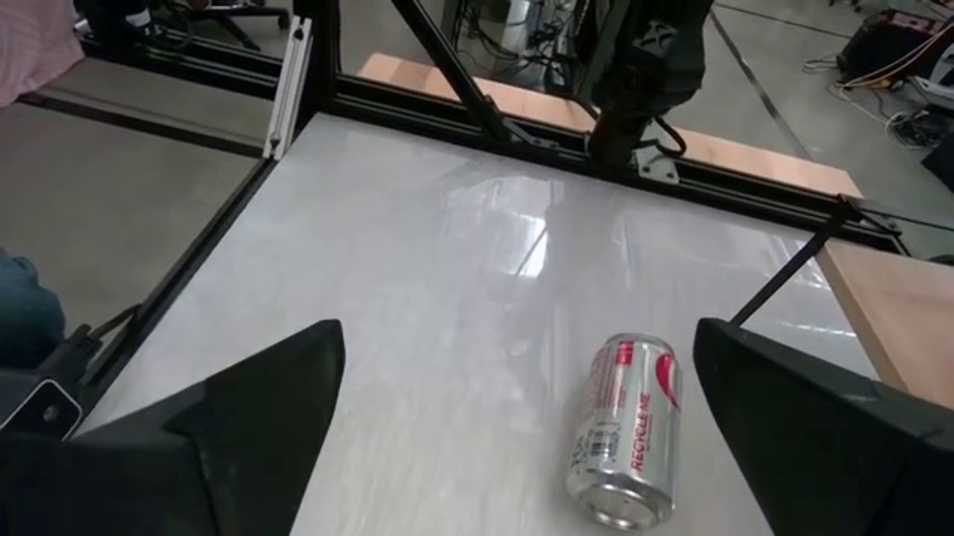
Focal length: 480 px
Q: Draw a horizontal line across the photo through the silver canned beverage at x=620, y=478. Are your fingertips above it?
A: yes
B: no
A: A
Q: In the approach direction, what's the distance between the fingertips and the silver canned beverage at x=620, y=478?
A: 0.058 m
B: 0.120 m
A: B
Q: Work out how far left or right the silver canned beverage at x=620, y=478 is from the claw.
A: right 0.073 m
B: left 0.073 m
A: A
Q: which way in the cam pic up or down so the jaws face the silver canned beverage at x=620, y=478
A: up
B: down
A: B
